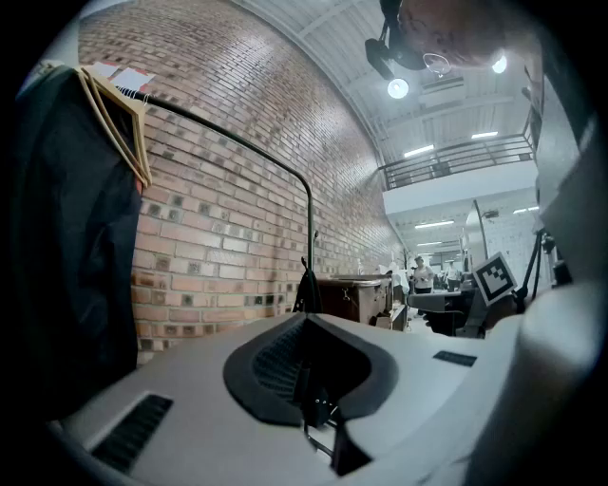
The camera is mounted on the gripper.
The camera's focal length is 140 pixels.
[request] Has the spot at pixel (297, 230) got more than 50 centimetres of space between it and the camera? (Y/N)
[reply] Y
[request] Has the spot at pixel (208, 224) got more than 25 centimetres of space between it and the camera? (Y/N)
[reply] Y
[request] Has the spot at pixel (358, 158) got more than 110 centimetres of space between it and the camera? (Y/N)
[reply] Y
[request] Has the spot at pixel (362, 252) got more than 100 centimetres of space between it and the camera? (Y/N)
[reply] Y
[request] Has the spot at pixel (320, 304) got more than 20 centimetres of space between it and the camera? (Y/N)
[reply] Y
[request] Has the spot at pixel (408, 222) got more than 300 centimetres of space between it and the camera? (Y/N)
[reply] Y
